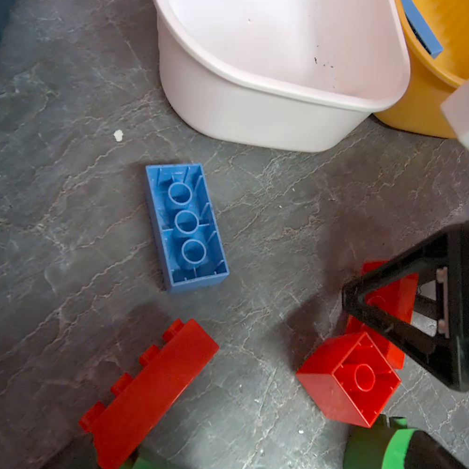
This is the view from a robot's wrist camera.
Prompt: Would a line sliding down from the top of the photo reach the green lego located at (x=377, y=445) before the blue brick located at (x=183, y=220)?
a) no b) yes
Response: a

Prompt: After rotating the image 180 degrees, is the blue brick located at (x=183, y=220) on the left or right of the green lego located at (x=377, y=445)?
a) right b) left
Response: a

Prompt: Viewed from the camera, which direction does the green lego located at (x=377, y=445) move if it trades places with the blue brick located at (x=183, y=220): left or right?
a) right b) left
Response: b

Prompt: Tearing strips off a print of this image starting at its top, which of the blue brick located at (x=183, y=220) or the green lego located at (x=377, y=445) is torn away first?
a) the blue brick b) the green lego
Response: a

